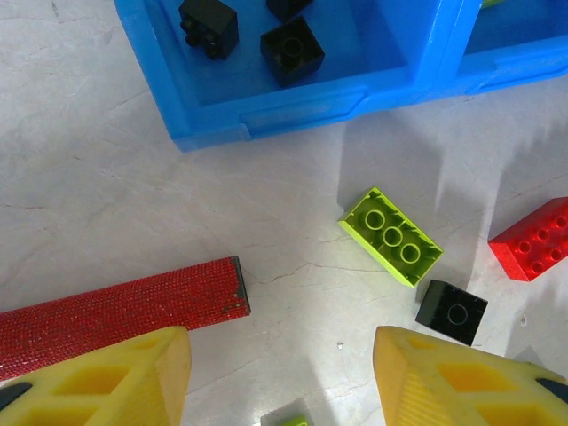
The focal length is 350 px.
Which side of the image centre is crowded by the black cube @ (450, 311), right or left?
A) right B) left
A)
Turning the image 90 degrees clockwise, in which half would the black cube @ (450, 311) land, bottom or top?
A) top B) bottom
B)
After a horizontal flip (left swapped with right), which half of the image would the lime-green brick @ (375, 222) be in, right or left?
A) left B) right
A)
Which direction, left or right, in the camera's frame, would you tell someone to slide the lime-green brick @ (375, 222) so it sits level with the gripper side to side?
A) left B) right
A)
